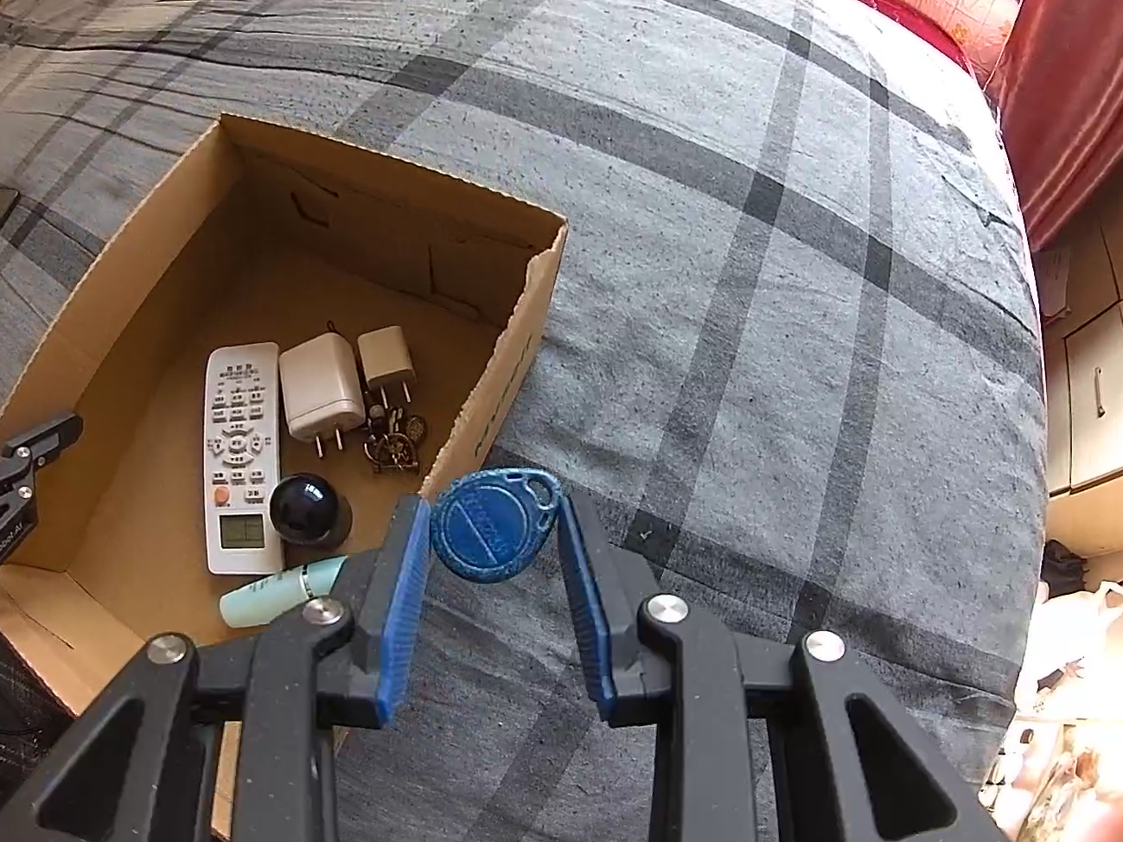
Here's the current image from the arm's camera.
(1) Width of the blue key fob please.
Solution: 0.027m
(2) Who's farther from the camera here, the bedspread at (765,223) or the blue key fob?
Solution: the bedspread
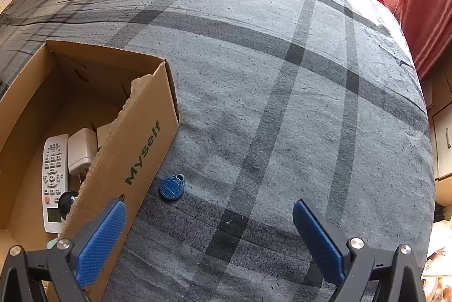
(3) Who's farther from the camera here, the bed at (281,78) or the blue key fob?
Solution: the bed
